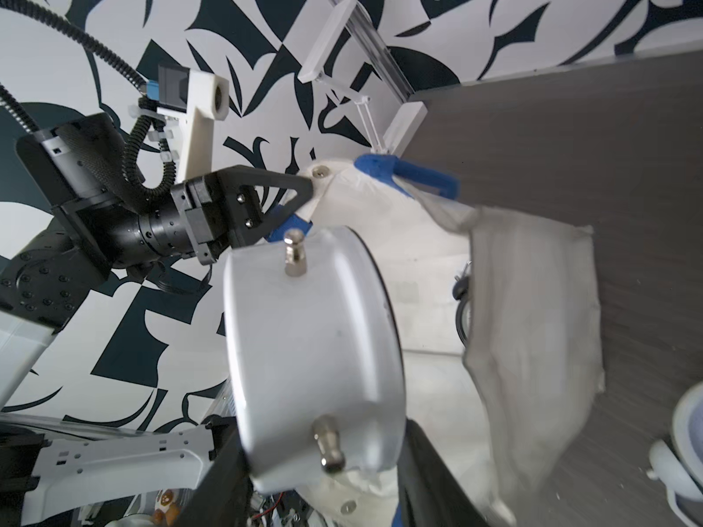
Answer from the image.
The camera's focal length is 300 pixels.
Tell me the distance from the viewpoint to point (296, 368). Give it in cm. 7.9
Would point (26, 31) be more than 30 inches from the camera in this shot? no
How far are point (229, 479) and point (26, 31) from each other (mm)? 681
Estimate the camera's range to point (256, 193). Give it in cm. 25.3
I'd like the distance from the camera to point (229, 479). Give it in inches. 2.6
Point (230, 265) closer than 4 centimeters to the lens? no
